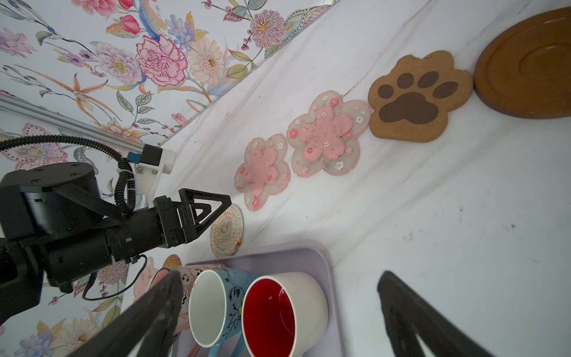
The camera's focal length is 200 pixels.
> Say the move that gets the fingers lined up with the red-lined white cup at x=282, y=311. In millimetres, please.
10 mm to the right and 218 mm down should do it.
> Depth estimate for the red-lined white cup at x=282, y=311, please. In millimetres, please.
It's about 290 mm away.
